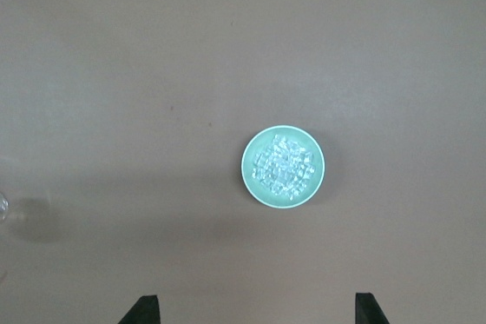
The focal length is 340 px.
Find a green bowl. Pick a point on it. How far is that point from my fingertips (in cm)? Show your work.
Where the fingertips would meet: pixel (257, 300), depth ≈ 16.4 cm
Green bowl: pixel (282, 166), depth ≈ 57.1 cm
Forward = object depth − fingertip depth = 57.1 − 16.4 = 40.7 cm
Right of the fingertips ≈ 1.6 cm
Down from the fingertips ≈ -7.9 cm
Total distance = √(forward² + right² + down²) = √(40.7² + 1.6² + (-7.9)²) = 41.5 cm
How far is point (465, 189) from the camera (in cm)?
60.3
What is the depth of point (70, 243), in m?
0.614
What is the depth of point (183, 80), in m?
0.572
